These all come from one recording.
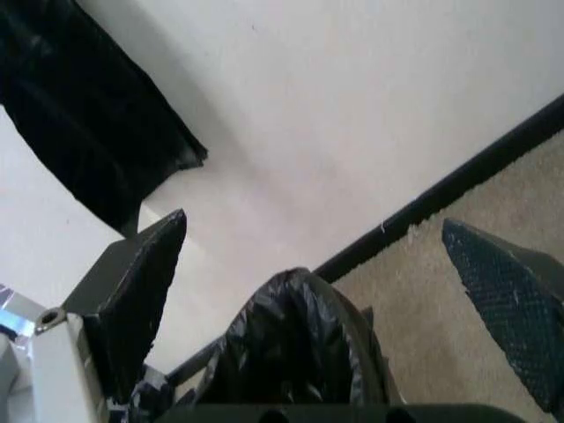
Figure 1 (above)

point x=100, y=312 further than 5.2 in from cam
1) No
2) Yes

1) No

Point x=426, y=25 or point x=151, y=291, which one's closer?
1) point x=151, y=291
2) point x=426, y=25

1) point x=151, y=291

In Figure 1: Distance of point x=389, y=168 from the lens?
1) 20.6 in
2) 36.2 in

1) 20.6 in

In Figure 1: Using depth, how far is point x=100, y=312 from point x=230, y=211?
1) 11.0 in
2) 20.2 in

2) 20.2 in

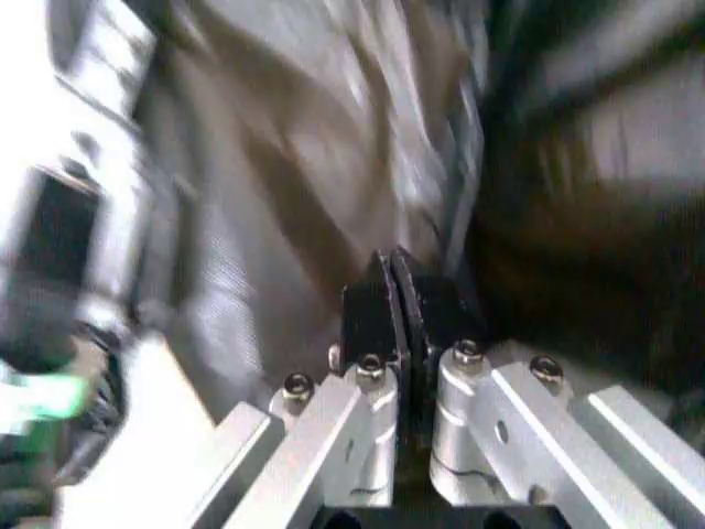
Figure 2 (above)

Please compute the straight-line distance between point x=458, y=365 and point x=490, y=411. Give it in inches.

0.4 in

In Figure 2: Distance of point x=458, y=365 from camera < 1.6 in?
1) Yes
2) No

2) No

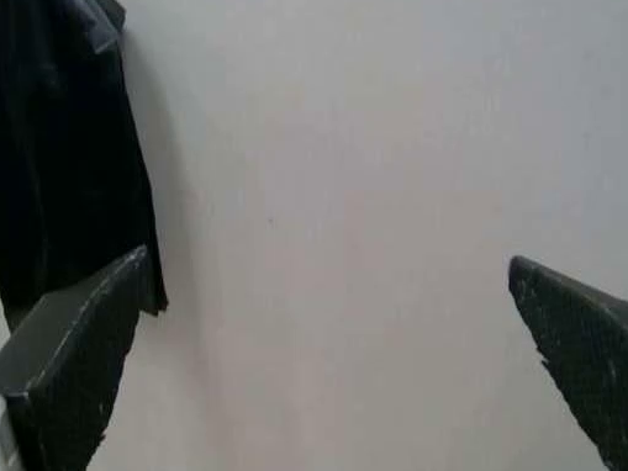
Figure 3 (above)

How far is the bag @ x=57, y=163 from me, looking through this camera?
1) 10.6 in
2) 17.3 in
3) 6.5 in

2) 17.3 in

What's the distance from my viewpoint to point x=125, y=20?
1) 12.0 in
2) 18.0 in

2) 18.0 in

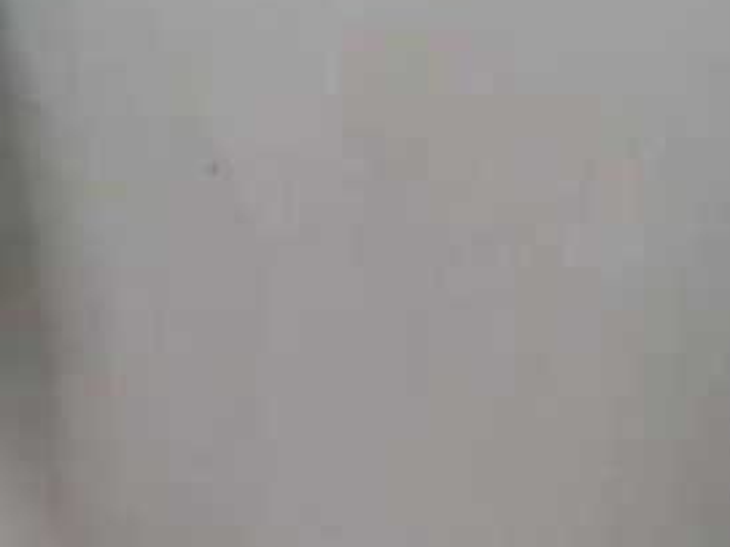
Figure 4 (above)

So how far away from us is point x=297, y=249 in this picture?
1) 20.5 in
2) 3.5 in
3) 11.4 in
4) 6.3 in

1) 20.5 in

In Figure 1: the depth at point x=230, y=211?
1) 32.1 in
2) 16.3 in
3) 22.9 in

3) 22.9 in

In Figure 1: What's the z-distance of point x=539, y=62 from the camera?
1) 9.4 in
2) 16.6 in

2) 16.6 in

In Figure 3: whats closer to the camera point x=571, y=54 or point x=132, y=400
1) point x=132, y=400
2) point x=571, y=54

2) point x=571, y=54

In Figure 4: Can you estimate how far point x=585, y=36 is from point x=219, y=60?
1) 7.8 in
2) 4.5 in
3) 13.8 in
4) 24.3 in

1) 7.8 in

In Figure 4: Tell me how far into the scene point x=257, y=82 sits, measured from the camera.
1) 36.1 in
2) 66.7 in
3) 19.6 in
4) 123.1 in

3) 19.6 in

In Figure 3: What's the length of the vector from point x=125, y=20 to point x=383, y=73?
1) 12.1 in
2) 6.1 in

1) 12.1 in

